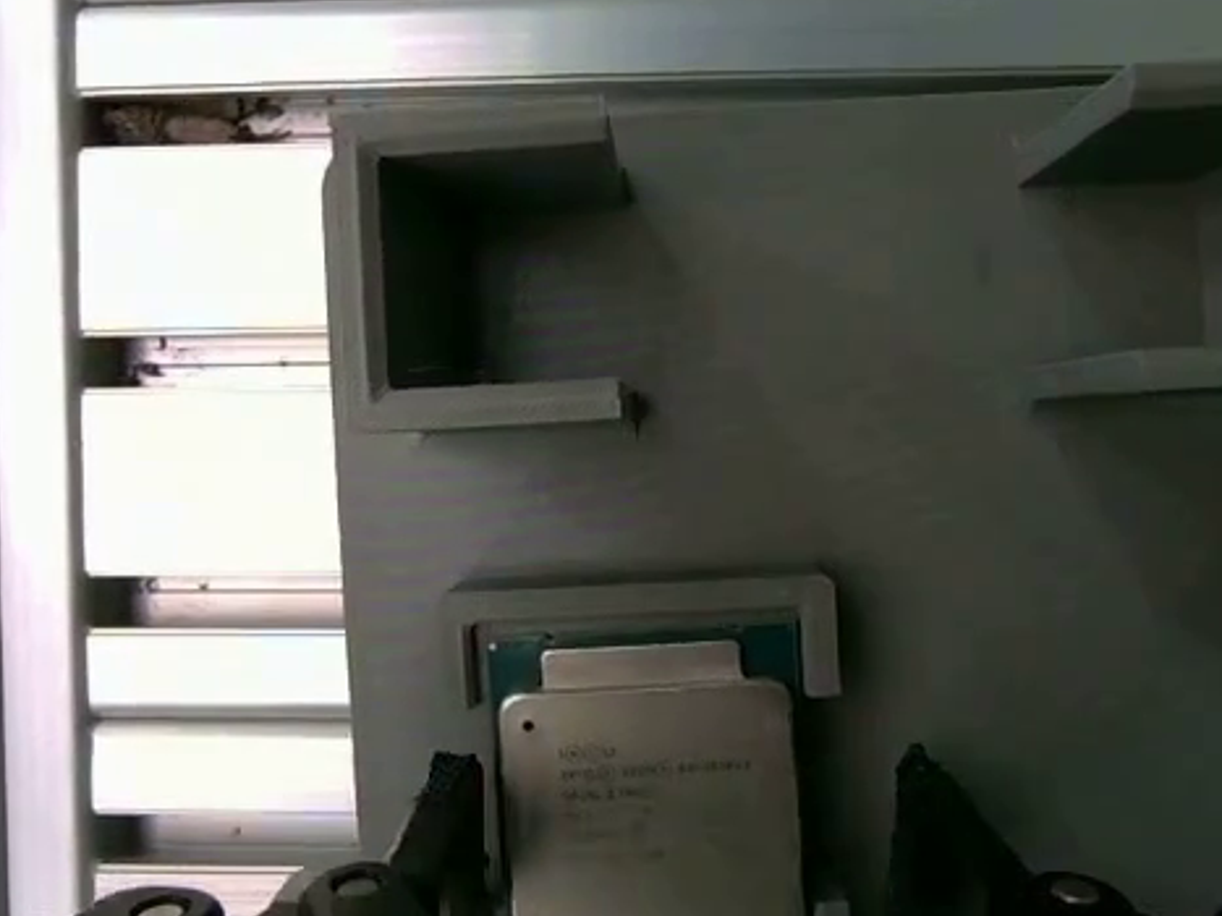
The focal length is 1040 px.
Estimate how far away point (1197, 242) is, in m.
0.15
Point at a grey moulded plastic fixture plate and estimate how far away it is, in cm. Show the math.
Location: (425, 181)
Endpoints: (472, 109), (482, 428)
Size in pixels = √((482 − 472)² + (428 − 109)²) = 319 px
True size ≈ 3.8 cm
Depth = focal length × true size / size in pixels = 1040 × 3.8 / 319 = 12.4 cm
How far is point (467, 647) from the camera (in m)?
0.15
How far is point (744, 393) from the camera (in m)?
0.16
